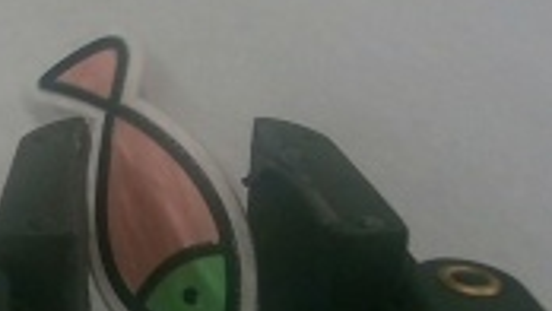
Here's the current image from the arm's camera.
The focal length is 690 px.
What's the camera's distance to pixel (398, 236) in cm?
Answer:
7.8 centimetres
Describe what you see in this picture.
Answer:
A flat, fish-shaped piece with a pinkish body and tail, a green head and thick black outlines sits between two dark gripper jaws, against a plain pale grey background.
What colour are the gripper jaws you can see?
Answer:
The gripper jaws are a very dark, blackish colour.
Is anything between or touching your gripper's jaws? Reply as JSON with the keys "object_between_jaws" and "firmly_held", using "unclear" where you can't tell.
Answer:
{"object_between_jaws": "flat fish-shaped cutout", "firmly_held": "unclear"}
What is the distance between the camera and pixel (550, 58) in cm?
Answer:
15.3 centimetres
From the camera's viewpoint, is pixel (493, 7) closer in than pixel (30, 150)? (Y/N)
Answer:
N
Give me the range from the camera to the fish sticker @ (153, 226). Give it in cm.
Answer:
9.5 centimetres
